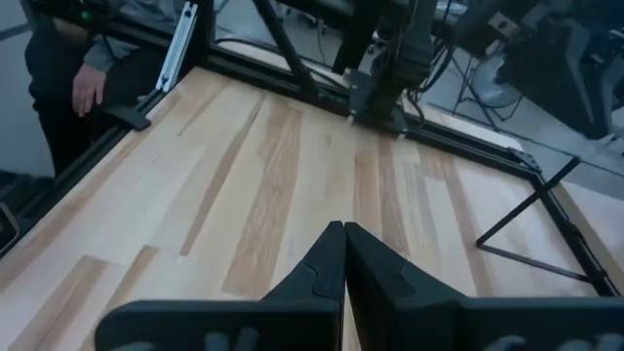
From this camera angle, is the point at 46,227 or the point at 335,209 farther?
the point at 335,209

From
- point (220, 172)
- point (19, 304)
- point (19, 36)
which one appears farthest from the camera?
point (19, 36)

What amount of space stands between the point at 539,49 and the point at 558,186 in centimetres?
20.3

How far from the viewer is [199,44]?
550 millimetres

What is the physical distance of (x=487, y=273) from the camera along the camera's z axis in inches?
16.91

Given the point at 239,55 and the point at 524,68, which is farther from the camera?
the point at 239,55

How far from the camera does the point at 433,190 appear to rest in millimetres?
529

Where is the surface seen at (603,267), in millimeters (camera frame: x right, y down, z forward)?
(275, 85, 297)

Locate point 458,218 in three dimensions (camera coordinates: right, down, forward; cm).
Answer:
(22.9, 6.5, 49.6)

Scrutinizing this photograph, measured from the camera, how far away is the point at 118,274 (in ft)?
0.930

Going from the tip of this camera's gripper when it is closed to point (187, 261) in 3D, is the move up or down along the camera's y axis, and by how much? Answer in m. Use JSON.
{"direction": "down", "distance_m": 0.065}

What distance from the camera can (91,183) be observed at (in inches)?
13.36

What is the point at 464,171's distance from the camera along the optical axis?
0.605 meters

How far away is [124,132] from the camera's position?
16.02 inches

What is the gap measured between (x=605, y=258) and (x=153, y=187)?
18.47 inches

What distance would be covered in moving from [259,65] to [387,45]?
0.796 ft

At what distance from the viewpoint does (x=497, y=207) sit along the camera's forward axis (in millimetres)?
554

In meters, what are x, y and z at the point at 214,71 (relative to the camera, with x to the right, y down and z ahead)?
(-0.180, -0.194, 0.579)

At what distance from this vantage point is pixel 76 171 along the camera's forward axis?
1.128ft

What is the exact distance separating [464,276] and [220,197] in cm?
32.9

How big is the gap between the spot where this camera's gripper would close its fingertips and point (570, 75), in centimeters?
22.9

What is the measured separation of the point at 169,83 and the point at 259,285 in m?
0.357

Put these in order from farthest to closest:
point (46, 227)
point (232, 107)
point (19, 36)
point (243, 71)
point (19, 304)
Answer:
1. point (19, 36)
2. point (243, 71)
3. point (232, 107)
4. point (46, 227)
5. point (19, 304)

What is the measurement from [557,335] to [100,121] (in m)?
0.495

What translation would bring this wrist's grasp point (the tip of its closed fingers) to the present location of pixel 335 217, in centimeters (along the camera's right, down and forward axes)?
(1.9, 3.5, 30.7)

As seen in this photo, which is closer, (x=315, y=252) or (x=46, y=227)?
(x=315, y=252)

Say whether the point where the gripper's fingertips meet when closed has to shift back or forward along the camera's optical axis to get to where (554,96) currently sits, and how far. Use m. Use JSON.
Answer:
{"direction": "forward", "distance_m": 0.126}
